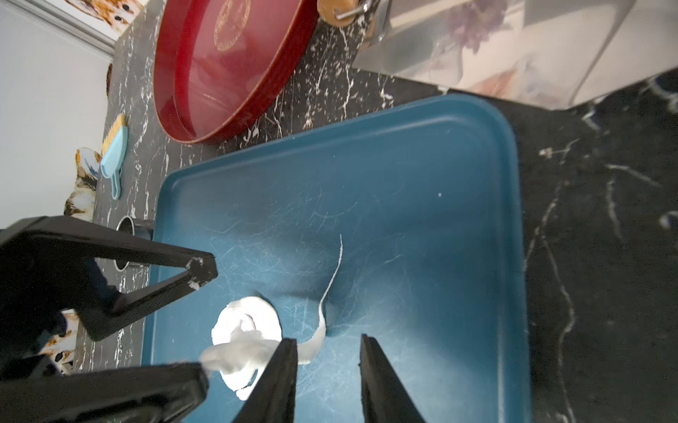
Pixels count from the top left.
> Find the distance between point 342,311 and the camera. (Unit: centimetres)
16.0 centimetres
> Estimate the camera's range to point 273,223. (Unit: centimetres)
20.6 centimetres
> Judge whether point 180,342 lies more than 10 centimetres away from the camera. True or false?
True
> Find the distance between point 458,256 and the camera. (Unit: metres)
0.127 metres
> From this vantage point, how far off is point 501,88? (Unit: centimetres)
12.9 centimetres
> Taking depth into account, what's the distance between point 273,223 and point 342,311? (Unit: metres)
0.091 metres
